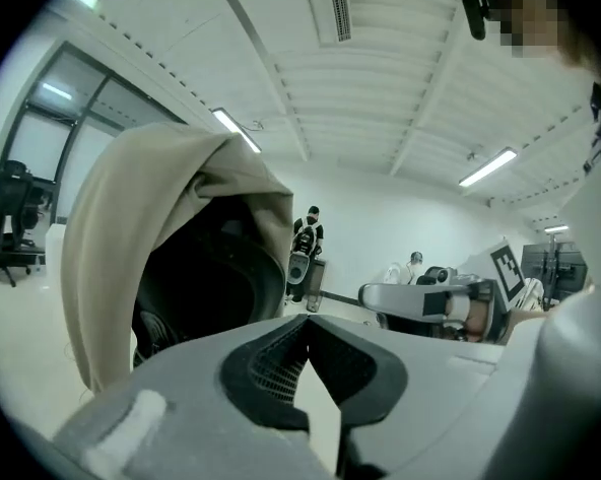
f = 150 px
(1) Out of pixel column 326, row 207 and pixel column 311, row 278, which is closer in?
Solution: Pixel column 311, row 278
(2) Measure how far pixel column 441, row 221 and pixel column 342, row 311 are from each other. Give it in metres. A rough figure will do.
Solution: 2.6 metres
(3) depth from camera for pixel column 262, row 252
Give it in metres. A rough figure will do.
Solution: 0.2 metres
(4) Along the viewing direction, how far away is pixel column 306, row 311, in metres? A rough figure will do.
Solution: 2.1 metres
